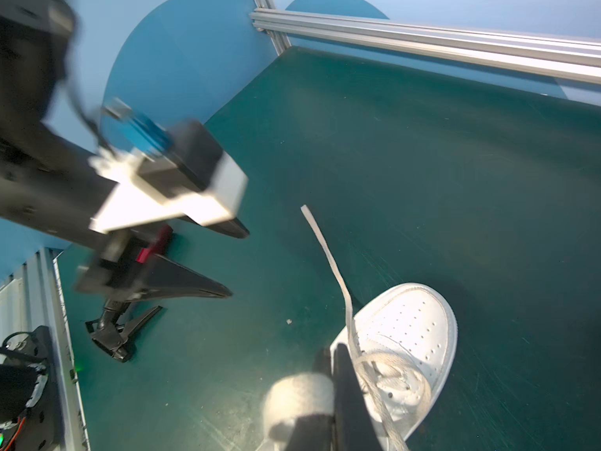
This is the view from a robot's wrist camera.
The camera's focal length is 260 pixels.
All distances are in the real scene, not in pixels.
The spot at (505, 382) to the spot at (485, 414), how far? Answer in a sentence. The spot at (505, 382) and the spot at (485, 414) sit about 32 mm from each other.
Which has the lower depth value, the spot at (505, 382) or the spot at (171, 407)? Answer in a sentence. Between the spot at (505, 382) and the spot at (171, 407), the one that comes first in depth is the spot at (505, 382).
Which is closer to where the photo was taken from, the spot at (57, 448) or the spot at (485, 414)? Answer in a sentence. Between the spot at (485, 414) and the spot at (57, 448), the nearer to the camera turns out to be the spot at (485, 414).
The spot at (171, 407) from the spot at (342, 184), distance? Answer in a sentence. Measured in 3D, the distance from the spot at (171, 407) to the spot at (342, 184) is 346 mm.
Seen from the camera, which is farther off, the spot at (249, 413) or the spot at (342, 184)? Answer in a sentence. Of the spot at (249, 413) and the spot at (342, 184), the one with the larger depth is the spot at (342, 184).
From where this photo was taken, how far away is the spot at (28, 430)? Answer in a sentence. Looking through the camera, the spot at (28, 430) is about 400 mm away.
